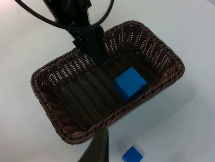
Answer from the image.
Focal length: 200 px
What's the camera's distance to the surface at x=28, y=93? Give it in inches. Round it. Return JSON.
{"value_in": 19}
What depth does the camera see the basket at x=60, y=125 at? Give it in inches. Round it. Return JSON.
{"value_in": 15}
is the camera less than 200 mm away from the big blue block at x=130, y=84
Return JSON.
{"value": false}
